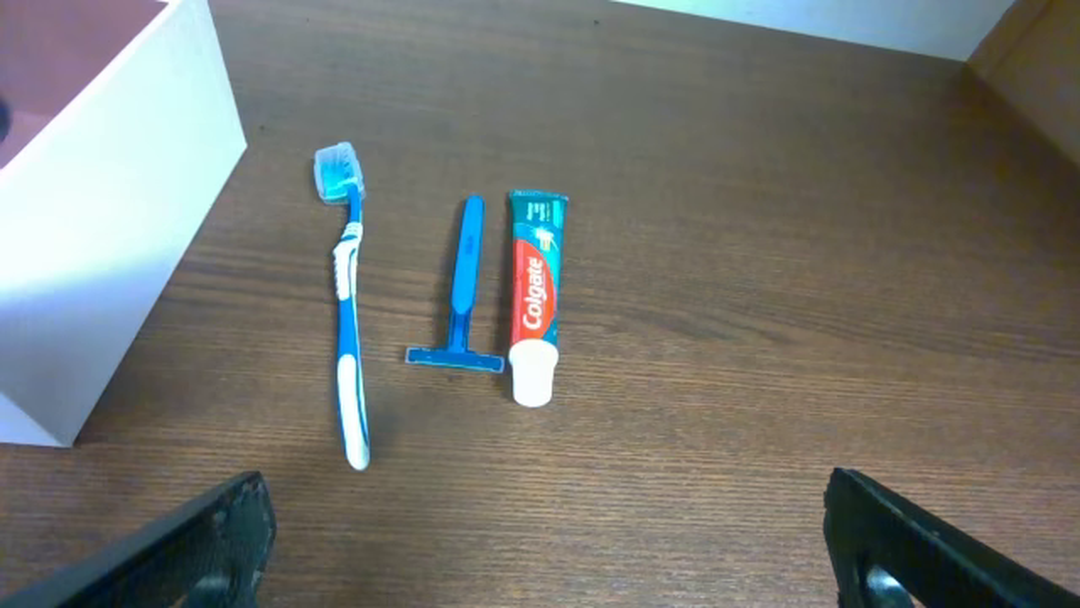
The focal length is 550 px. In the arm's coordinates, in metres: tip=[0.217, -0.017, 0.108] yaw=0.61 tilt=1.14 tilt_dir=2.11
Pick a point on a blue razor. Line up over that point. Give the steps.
Blue razor: pixel (456, 355)
Going straight down, the gripper lands: below the picture
Offset right in the picture ≈ -0.018 m
Offset up in the picture ≈ 0.110 m
Picture right, in the arm's axes = (cos(yaw), sin(yaw)) = (cos(0.61), sin(0.61)) = (0.820, 0.573)
Picture up, in the arm's axes = (-sin(yaw), cos(yaw)) = (-0.573, 0.820)
Move = offset right × picture right + offset up × picture up = -0.018 × (0.820, 0.573) + 0.110 × (-0.573, 0.820) = (-0.078, 0.080) m
Target = tip + move = (0.217, -0.017) + (-0.078, 0.080) = (0.139, 0.063) m
Length of the move = √((-0.078)² + 0.080²) = 0.112 m
Already lined up (within 0.02 m)? 0.112 ≥ 0.02, so no
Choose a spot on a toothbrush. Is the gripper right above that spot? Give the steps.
Toothbrush: pixel (340, 176)
Going straight down, the gripper lands: below the picture
Offset right in the picture ≈ -0.094 m
Offset up in the picture ≈ 0.215 m
Picture right, in the arm's axes = (cos(yaw), sin(yaw)) = (cos(0.61), sin(0.61)) = (0.820, 0.573)
Picture up, in the arm's axes = (-sin(yaw), cos(yaw)) = (-0.573, 0.820)
Move = offset right × picture right + offset up × picture up = -0.094 × (0.820, 0.573) + 0.215 × (-0.573, 0.820) = (-0.200, 0.122) m
Target = tip + move = (0.217, -0.017) + (-0.200, 0.122) = (0.017, 0.105) m
Length of the move = √((-0.200)² + 0.122²) = 0.234 m
Lined up (within 0.02 m)? 0.234 ≥ 0.02, so no
